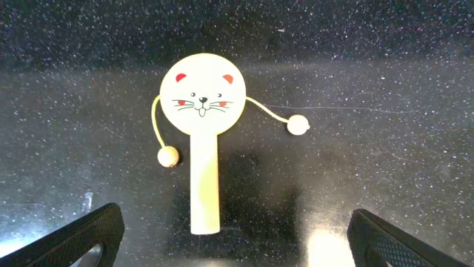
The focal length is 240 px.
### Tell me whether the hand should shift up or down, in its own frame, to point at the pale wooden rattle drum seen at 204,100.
Up.

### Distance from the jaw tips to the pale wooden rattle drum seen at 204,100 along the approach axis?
54 millimetres.

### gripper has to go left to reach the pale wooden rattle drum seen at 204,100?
Yes.

